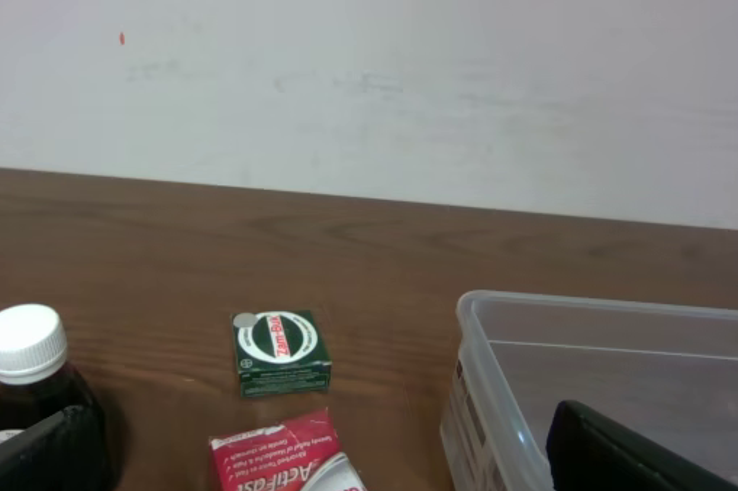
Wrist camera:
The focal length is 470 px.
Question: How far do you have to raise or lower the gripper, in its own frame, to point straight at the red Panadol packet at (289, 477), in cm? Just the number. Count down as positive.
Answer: 12.7

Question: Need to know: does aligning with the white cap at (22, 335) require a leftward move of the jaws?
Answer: yep

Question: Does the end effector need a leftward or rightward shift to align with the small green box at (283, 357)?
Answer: left

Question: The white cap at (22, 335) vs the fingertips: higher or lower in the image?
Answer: higher

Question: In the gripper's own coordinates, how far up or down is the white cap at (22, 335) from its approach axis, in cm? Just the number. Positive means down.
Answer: 4.1

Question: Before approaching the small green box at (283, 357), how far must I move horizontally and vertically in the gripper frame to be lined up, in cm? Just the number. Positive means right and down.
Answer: -2.0, 12.8

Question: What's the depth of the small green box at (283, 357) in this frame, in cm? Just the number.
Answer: 32.1

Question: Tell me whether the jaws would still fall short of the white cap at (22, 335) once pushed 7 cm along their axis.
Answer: yep

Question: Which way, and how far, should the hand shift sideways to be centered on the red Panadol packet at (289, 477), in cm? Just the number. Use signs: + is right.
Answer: -1.2

